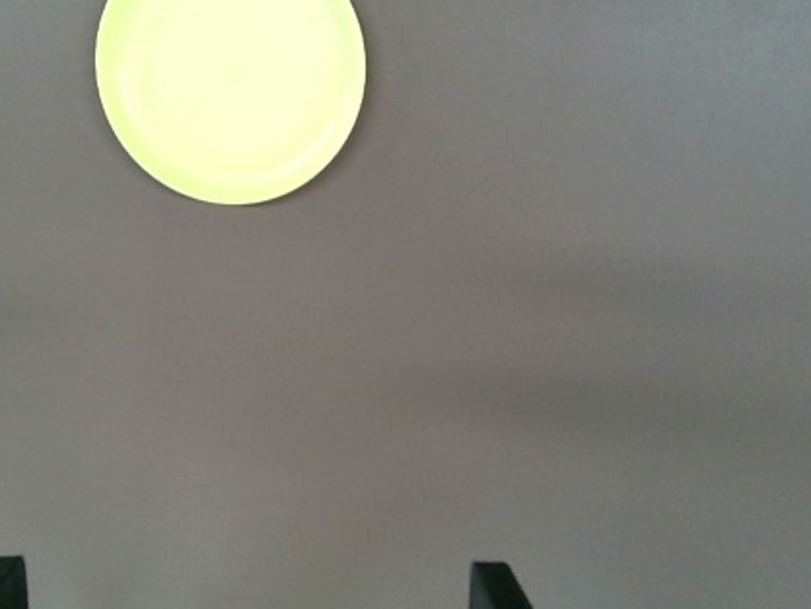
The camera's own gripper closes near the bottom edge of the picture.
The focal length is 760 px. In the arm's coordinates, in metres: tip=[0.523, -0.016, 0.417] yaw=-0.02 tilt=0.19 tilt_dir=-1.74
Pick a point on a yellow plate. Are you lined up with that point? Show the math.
Yellow plate: at (230, 55)
Spot straight below the gripper: (301, 220)
Gap right in the picture ≈ -0.047 m
Gap up in the picture ≈ 0.117 m
Picture right, in the arm's axes = (cos(yaw), sin(yaw)) = (cos(-0.02), sin(-0.02)) = (1.000, -0.020)
Picture up, in the arm's axes = (-sin(yaw), cos(yaw)) = (0.020, 1.000)
Move = gap right · picture right + gap up · picture up = -0.047 · (1.000, -0.020) + 0.117 · (0.020, 1.000) = (-0.045, 0.118) m
New position = tip + move = (0.523, -0.016) + (-0.045, 0.118) = (0.478, 0.102) m
Distance to move = √((-0.045)² + 0.118²) = 0.126 m
Lined up (within 0.02 m)? 0.126 ≥ 0.02, so no
